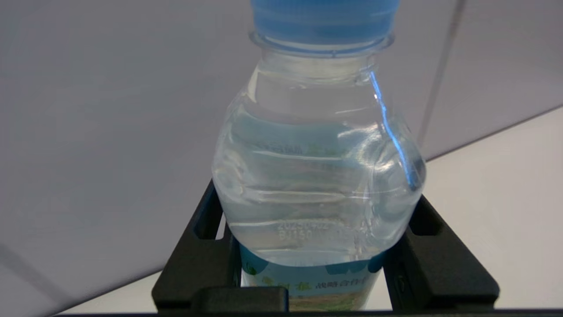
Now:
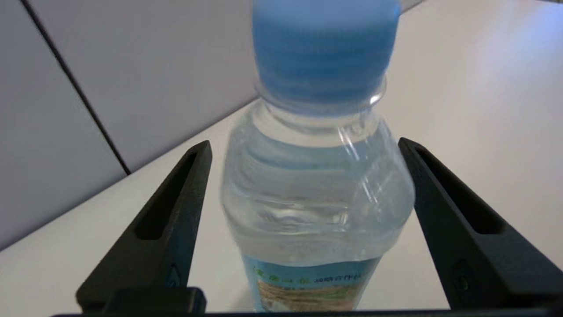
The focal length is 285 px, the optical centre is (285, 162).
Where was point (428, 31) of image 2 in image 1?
[513, 175]
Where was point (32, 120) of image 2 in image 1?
out of view
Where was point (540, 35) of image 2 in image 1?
out of view
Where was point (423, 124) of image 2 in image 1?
out of view
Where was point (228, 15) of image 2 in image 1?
[179, 180]
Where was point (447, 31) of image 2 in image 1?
[546, 182]
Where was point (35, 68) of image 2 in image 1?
out of view
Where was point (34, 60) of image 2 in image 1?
out of view
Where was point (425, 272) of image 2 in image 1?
out of view
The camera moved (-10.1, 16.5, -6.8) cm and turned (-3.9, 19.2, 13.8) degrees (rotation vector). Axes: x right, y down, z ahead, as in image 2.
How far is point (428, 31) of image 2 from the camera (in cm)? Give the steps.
Same point in image 1: (513, 175)
Lens distortion: small
With the camera's turn undone = (513, 175) rotated by (3.9, -19.2, -13.8) degrees = (382, 120)
Parallax in y = 120 - 31 = 89 px
Pixels from centre = 120 - 162 = -42 px
Depth = (focal length * move down - pixels from centre * move ahead) / parallax = (285 * 16.5 - (-42) * (-6.8)) / 89 = (4702.5 - 285.6) / 89 = 4416.9 / 89 = 49.6 cm
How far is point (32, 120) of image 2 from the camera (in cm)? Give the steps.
Same point in image 1: out of view, so can't triangulate
Depth: about 18.9 cm
